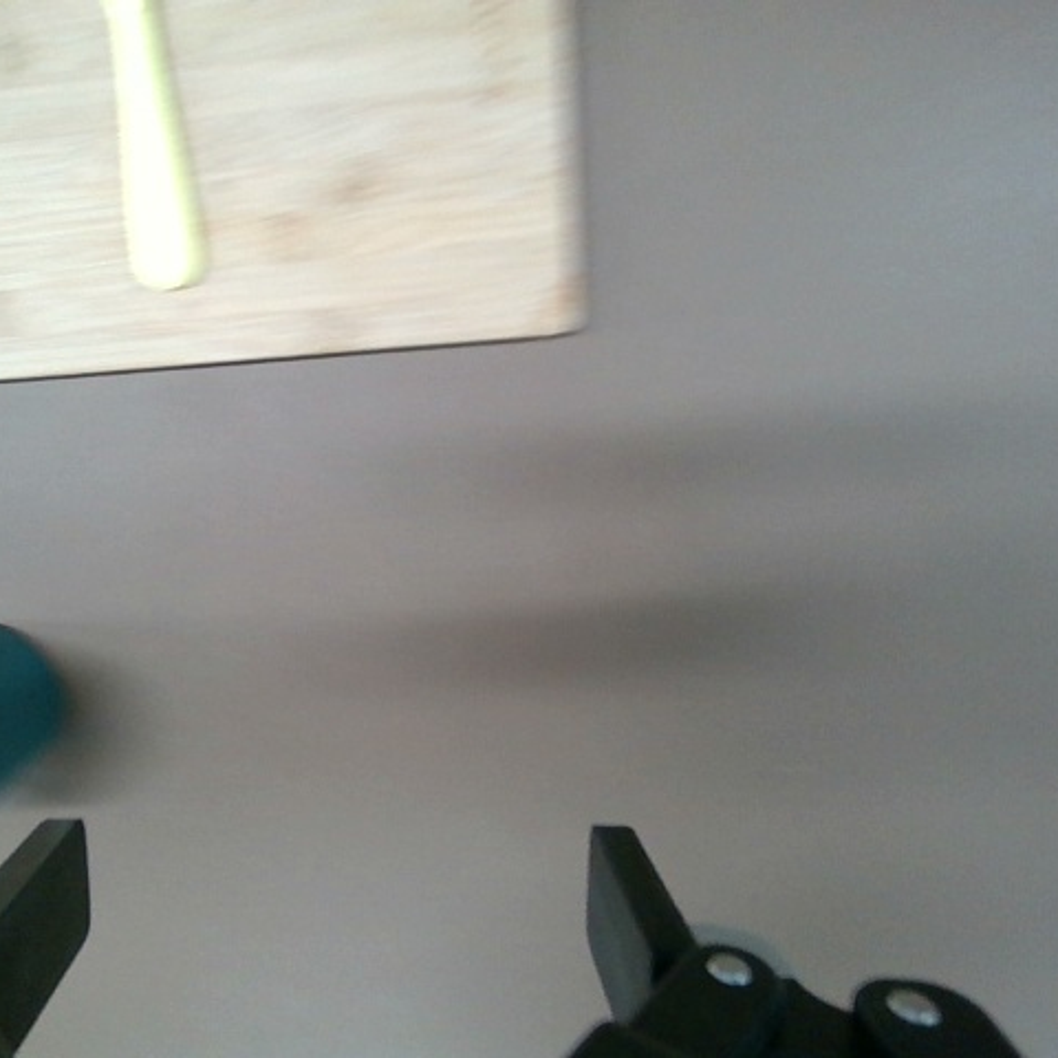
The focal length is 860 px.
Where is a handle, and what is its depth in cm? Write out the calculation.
Pixel: (162, 197)
Opposite edges: (120, 147), (184, 138)
Apparent size = √((184 - 120)² + (147 - 138)²) = 65 px
Physical size ≈ 2.6 cm
Depth = focal length · physical size / apparent size = 860 · 2.6 / 65 = 34.4 cm
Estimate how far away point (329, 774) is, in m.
0.404
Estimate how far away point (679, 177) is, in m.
0.337
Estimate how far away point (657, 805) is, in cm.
39.6
